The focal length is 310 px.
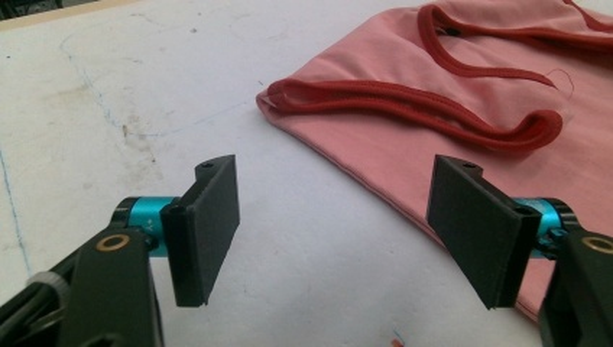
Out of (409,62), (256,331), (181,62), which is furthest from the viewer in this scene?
(181,62)

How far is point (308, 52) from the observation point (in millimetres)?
241

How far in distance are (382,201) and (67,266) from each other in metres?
0.120

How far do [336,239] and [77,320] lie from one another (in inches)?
3.92

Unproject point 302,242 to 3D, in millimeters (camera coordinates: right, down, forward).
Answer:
(-2, 29, 133)

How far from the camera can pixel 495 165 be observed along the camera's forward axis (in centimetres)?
16.3

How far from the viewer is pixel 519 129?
0.154m

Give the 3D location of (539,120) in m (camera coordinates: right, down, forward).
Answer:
(0.112, -0.025, 0.149)

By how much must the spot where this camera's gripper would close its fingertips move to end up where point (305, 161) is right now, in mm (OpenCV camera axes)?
(-10, -8, 53)

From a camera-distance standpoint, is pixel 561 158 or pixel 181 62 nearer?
pixel 561 158

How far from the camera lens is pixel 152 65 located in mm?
226

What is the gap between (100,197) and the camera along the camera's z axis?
0.148 m

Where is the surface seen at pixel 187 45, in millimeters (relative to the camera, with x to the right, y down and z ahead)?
(-94, -101, 247)

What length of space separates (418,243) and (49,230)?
16.0 centimetres

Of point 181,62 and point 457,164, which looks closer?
point 457,164

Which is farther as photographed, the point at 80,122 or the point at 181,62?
the point at 181,62

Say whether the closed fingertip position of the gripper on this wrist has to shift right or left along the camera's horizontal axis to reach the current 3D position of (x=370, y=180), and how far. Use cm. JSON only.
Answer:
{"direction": "right", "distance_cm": 2.1}

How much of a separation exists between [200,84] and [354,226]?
14.4 cm

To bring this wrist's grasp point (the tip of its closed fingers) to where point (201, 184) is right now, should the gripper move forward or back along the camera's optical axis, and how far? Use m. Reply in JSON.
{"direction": "back", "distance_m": 0.029}

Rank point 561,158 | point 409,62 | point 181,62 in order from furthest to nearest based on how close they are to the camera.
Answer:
point 181,62 > point 409,62 > point 561,158

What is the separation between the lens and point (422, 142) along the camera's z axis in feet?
0.553

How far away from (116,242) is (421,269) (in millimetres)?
108

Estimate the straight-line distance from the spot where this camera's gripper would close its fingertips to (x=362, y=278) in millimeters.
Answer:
43

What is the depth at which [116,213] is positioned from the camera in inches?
3.10

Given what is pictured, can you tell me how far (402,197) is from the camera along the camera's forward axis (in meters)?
0.145

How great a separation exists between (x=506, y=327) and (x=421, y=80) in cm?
13.4

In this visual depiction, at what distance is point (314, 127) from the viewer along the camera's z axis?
176 millimetres
